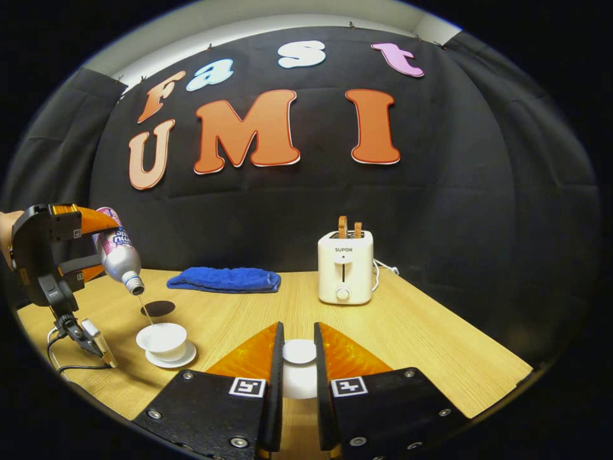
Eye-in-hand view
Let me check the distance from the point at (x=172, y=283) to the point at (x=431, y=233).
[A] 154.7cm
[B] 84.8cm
[B]
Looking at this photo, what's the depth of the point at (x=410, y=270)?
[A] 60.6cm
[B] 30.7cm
[A]
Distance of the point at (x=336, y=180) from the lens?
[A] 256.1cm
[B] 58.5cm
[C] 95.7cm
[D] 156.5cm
[B]
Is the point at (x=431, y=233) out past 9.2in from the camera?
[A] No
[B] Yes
[B]
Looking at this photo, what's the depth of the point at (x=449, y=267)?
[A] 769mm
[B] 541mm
[B]
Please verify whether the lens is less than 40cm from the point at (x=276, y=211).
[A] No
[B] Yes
[A]
